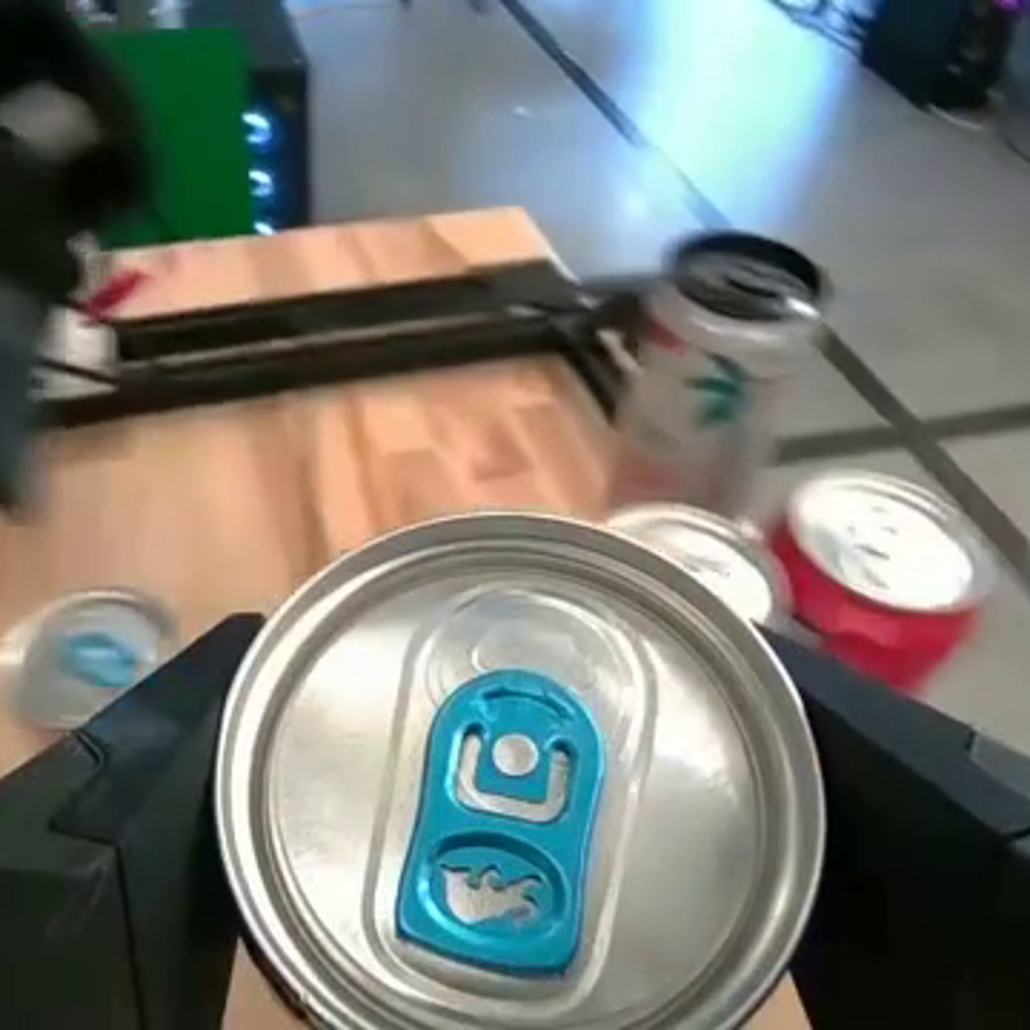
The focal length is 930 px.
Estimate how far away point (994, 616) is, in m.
1.555
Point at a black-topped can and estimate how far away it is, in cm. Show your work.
Pixel: (728, 333)
Opposite edges: (638, 361), (781, 390)
Size in the image = √((781 − 638)² + (390 − 361)²) = 146 px
True size ≈ 4.8 cm
Depth = focal length × true size / size in the image = 930 × 4.8 / 146 = 30.6 cm
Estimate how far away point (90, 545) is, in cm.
48.1
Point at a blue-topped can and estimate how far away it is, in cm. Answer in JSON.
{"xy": [525, 813], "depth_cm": 7.7}
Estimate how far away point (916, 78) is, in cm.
300.6
